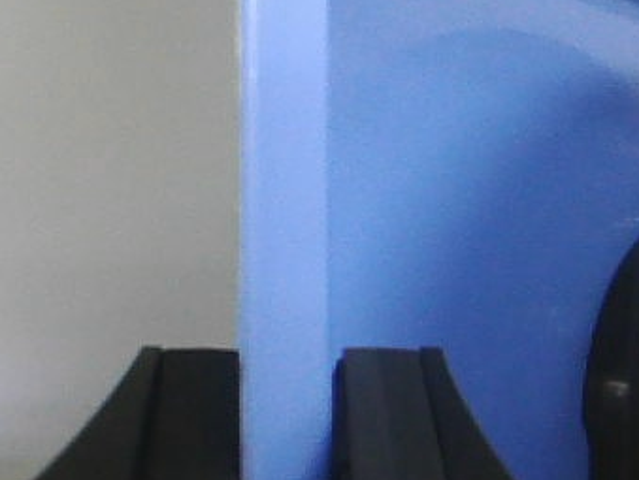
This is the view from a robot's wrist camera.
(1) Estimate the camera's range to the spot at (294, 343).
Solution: 104 mm
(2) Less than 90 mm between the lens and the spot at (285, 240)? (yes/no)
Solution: no
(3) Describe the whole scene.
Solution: This is a blurry close-up of a large blue object with a lighter blue vertical edge, beside a plain grey surface on the left. Two dark gripper fingers reach up from the bottom, one on each side of that edge. Part of a black curved object shows at the right.
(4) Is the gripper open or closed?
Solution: The gripper's fingers are slightly apart, on either side of a blue edge, so it is not fully closed.
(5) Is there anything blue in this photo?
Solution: Yes, there is a large blue object in view.
